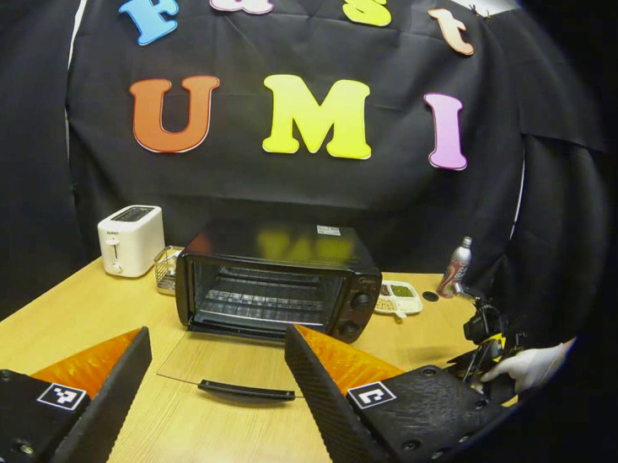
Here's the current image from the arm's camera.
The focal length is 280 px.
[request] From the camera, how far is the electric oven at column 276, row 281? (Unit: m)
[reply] 0.586 metres
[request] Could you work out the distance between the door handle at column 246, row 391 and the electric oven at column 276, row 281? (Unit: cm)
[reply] 29.9 centimetres
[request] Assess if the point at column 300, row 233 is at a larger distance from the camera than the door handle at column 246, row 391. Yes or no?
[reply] yes
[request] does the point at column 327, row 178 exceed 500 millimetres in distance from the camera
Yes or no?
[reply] yes
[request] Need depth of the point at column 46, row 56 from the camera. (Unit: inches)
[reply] 14.1 inches
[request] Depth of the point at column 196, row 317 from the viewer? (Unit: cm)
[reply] 44.1 centimetres
